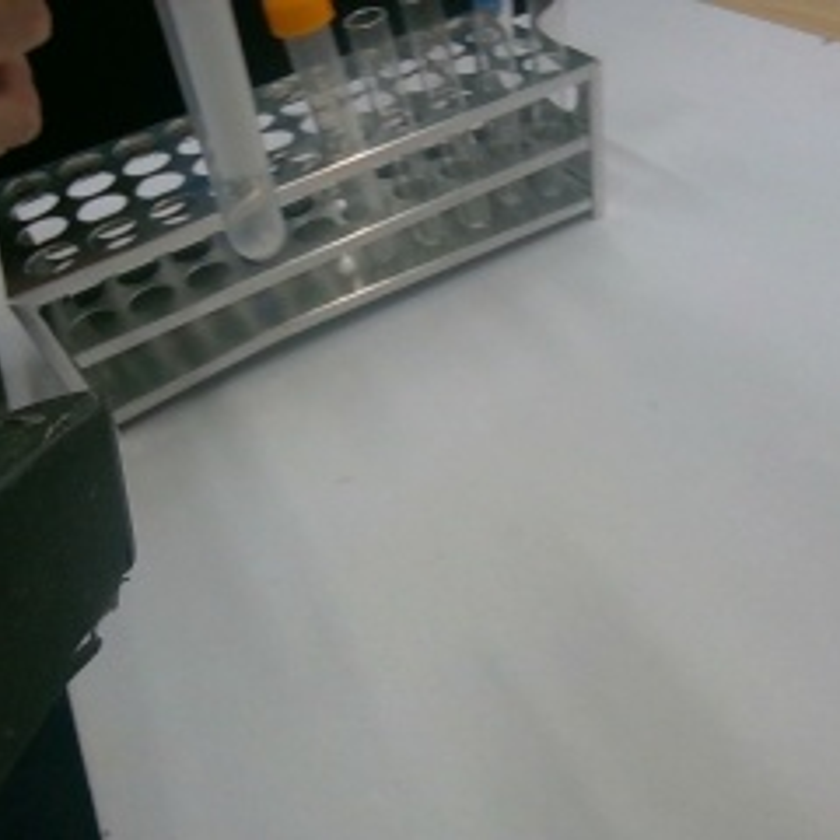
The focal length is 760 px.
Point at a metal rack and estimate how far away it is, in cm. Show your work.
Pixel: (145, 309)
Opposite edges: (19, 317), (596, 101)
Apparent size = √((596 - 19)² + (317 - 101)²) = 616 px
Actual size ≈ 24.0 cm
Distance = focal length · actual size / apparent size = 760 · 24.0 / 616 = 29.6 cm
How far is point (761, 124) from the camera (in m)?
0.397
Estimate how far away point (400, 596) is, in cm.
23.3
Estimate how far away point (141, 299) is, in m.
0.298
